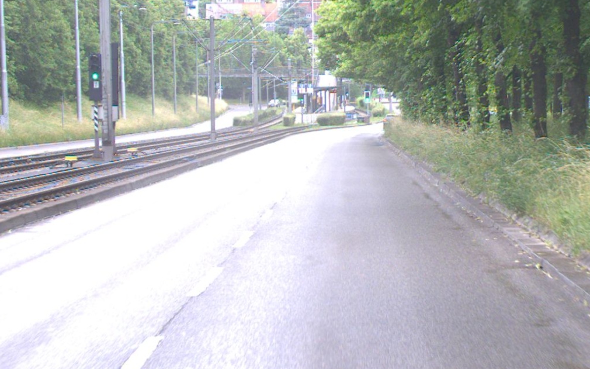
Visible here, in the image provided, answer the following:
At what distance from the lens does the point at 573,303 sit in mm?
15962

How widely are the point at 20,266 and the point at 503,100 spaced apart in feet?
109

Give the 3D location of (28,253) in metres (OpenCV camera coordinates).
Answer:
(-2.87, 0.74, 21.75)

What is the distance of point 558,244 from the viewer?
2177cm

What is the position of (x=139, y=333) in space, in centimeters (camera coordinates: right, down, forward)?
(-106, 101, 1370)

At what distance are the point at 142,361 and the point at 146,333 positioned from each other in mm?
1394

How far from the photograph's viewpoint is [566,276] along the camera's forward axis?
1833 cm

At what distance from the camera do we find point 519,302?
1612 cm

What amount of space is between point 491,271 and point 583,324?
476 centimetres

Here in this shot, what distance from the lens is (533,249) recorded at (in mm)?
21776

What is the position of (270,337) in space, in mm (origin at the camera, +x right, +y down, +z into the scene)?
(-160, 1004, 13295)

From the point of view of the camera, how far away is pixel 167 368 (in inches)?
466

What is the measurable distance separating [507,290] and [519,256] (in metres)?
4.13

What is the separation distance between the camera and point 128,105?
65389mm

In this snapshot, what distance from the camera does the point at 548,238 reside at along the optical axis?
75.1 ft

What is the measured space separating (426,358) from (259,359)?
1024 mm

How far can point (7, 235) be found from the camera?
2436 cm
